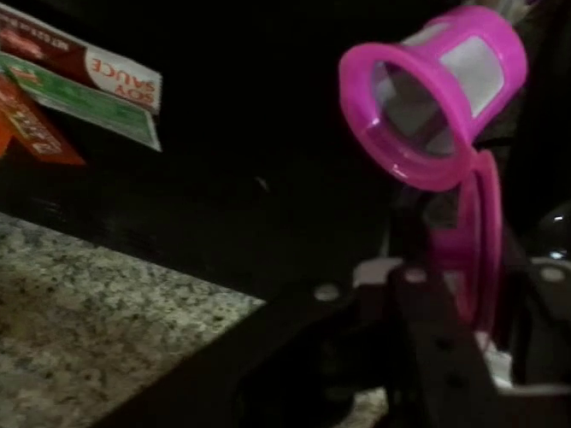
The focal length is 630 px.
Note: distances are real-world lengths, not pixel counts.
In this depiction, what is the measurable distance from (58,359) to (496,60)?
468 millimetres

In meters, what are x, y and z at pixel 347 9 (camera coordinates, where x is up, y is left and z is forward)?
(0.084, -0.025, 0.252)

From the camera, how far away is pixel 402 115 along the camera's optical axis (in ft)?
0.58

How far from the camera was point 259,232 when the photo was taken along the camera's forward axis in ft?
1.36

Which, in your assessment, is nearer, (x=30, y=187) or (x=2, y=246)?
(x=30, y=187)

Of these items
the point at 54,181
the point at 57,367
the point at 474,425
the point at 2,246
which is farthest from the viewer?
the point at 2,246

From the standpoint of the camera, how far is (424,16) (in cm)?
24.2

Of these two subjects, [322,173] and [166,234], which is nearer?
[322,173]

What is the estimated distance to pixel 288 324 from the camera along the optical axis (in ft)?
0.36

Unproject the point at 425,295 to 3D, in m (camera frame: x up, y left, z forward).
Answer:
(-0.015, -0.026, 0.117)

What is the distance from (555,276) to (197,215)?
32.2cm

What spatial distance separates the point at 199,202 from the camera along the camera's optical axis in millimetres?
413

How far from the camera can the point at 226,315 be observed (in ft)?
1.83

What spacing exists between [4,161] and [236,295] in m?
0.22

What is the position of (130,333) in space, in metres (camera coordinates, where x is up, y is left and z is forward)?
(-0.100, 0.129, 0.545)

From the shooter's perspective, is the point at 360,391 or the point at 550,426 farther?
the point at 360,391

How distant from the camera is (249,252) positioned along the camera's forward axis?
1.446ft

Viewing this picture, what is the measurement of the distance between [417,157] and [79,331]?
441mm

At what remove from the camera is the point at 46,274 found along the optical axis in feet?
1.88

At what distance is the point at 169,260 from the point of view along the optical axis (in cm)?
49.0

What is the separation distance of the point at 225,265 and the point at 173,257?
4.3cm

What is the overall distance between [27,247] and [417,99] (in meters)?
0.49

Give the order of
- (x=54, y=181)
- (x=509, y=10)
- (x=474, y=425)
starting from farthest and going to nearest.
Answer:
(x=54, y=181) > (x=509, y=10) > (x=474, y=425)
